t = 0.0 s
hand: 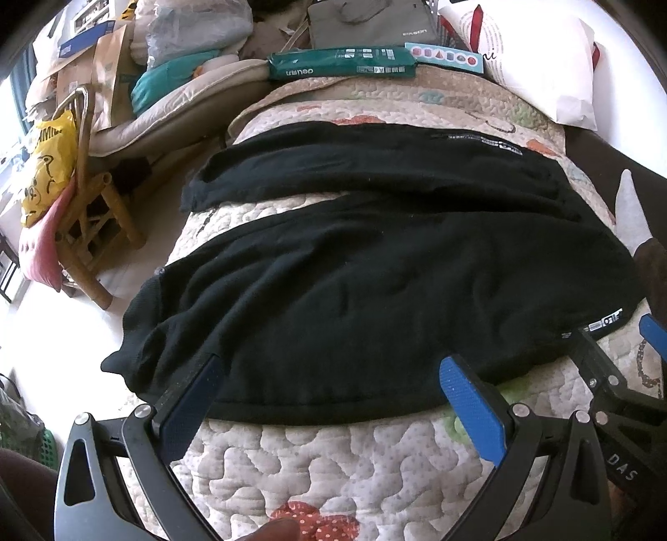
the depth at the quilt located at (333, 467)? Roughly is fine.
The depth is 0.10 meters.
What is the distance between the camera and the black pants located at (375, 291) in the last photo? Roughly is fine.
0.16 meters from the camera.
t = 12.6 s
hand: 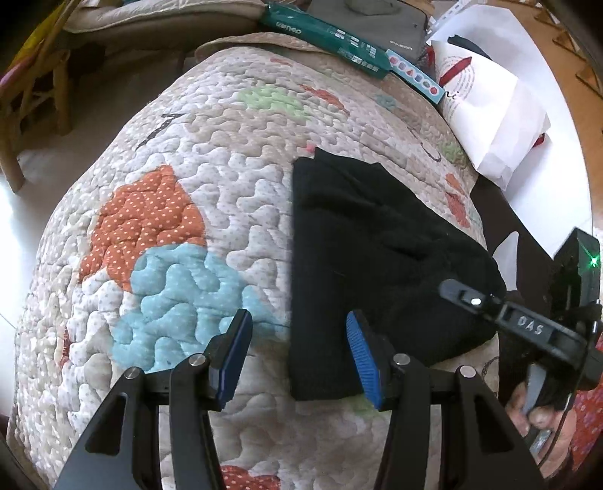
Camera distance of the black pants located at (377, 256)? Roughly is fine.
Somewhere near 0.18 meters.
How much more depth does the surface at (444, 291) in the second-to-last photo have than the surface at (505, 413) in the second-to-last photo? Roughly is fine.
0.10 meters more distance.
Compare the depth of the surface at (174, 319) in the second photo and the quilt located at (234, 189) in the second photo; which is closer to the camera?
It's the surface at (174, 319) in the second photo.
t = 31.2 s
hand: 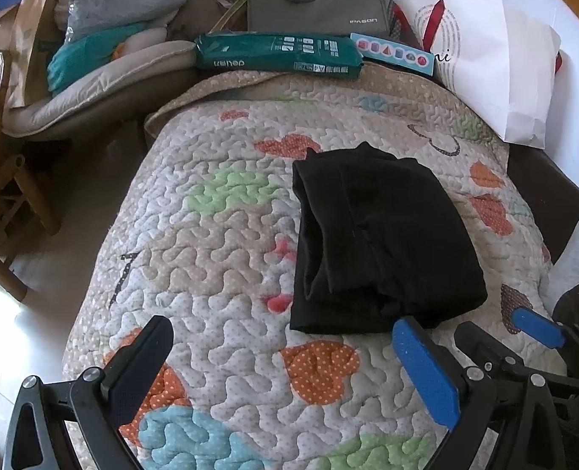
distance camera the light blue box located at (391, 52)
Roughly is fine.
The camera is 0.47 meters from the light blue box located at (391, 52).
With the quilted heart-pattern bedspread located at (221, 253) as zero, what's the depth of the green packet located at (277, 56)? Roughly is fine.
The green packet located at (277, 56) is 0.18 meters farther back.
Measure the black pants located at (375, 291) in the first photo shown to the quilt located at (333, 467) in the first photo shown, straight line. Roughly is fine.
0.11 meters
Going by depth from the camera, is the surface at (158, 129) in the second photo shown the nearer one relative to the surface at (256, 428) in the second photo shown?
no
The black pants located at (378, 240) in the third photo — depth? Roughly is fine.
The black pants located at (378, 240) in the third photo sits about 0.20 meters away.
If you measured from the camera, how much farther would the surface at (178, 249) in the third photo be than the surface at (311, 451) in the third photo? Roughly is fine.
By about 0.09 meters.
